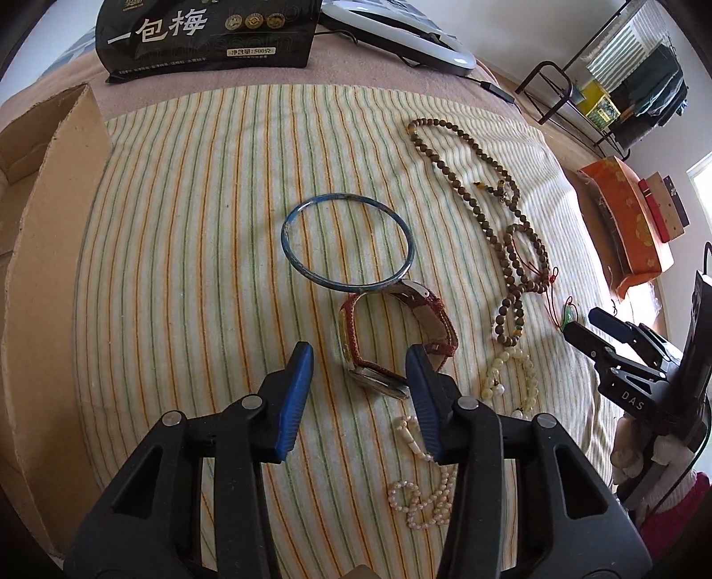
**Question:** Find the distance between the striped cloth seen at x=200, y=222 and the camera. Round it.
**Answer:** 13 cm

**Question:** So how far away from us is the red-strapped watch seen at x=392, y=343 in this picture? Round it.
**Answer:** 14 cm

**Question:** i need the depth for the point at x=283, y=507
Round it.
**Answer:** 10 cm

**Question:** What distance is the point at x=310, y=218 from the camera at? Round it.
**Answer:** 15 cm

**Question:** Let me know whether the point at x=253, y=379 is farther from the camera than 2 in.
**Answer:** yep

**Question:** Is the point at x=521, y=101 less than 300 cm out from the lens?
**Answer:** yep

